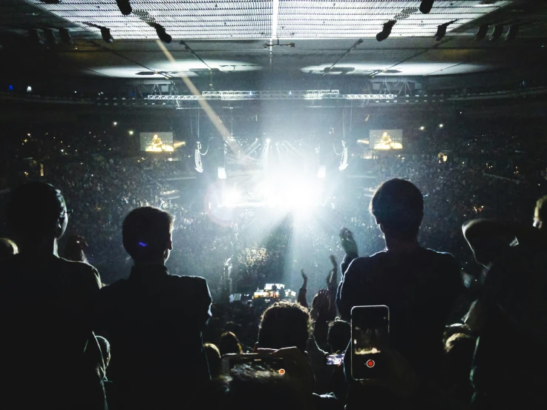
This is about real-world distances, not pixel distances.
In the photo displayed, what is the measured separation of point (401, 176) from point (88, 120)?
12073 millimetres

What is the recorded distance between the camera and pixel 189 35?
395 cm

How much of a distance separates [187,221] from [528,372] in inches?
476

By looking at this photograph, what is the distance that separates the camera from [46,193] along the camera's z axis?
4.59 feet

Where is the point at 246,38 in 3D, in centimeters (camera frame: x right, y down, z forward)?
(-32, -199, 407)

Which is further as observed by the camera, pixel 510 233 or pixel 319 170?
pixel 319 170

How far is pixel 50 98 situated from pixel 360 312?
11345 mm

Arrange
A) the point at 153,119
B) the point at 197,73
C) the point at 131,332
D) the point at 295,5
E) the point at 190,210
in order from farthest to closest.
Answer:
the point at 190,210 → the point at 153,119 → the point at 197,73 → the point at 295,5 → the point at 131,332

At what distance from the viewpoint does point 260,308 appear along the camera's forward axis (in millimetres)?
5031

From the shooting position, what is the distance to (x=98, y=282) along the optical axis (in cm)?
137

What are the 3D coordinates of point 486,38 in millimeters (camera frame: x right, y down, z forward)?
(2876, -2246, 4609)

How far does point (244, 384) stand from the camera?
62cm

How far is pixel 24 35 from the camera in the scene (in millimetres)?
4363

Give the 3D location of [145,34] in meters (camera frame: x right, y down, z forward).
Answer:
(-1.42, -1.90, 3.80)

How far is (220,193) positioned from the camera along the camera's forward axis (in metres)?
14.8

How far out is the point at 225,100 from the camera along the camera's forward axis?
321 inches

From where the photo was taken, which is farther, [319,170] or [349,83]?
[319,170]

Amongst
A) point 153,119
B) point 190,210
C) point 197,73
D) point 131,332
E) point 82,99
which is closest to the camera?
point 131,332

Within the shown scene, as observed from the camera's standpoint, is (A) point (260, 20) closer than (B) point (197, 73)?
Yes

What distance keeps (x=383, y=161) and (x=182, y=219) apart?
30.0 feet

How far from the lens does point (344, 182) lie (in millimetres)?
16285

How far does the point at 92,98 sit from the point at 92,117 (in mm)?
2308

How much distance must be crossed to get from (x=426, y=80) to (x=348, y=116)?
267 cm
